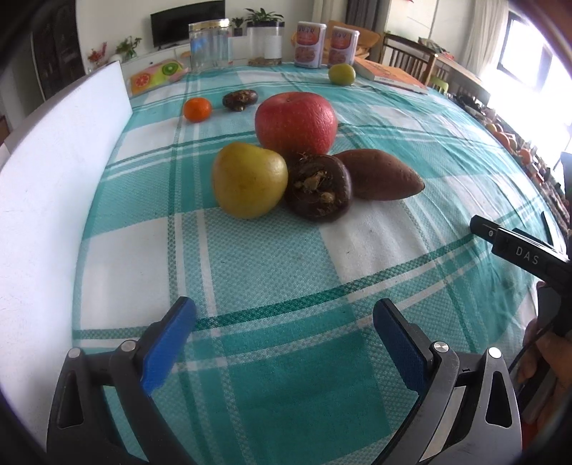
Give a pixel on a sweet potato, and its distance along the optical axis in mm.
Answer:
(379, 174), 140 mm

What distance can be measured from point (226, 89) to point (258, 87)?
5.1cm

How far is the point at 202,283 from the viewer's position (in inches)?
4.73

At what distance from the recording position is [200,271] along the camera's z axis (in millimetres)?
124

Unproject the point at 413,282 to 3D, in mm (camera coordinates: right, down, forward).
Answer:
(87, 30, 127)

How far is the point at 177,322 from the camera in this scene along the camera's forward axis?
0.088 meters

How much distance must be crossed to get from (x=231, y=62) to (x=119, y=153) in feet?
1.072

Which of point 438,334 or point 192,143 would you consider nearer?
point 438,334

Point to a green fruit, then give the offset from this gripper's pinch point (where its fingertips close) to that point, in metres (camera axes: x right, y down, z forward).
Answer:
(341, 74), offset (0.106, -0.326, 0.177)

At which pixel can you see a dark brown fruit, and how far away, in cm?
(318, 191), 13.2 cm

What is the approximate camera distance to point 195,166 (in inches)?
6.90

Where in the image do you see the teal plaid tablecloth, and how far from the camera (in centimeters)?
(272, 258), 13.3 centimeters

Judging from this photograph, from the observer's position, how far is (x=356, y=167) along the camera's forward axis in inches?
5.64

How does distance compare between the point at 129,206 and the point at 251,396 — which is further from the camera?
the point at 129,206

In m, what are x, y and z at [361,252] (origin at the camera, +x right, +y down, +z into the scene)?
(0.051, 0.010, 0.137)

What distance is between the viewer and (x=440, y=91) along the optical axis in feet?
4.500

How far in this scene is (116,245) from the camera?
0.127 m

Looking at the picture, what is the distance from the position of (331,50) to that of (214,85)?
1.008 feet

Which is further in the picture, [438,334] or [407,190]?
[407,190]

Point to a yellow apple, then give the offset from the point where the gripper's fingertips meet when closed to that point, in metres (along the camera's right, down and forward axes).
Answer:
[249, 180], offset (-0.018, -0.065, -0.015)

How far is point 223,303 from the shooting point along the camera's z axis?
4.54 inches

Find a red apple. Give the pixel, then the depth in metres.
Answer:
(296, 122), 0.136 metres

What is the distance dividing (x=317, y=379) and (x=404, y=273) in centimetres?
8.7
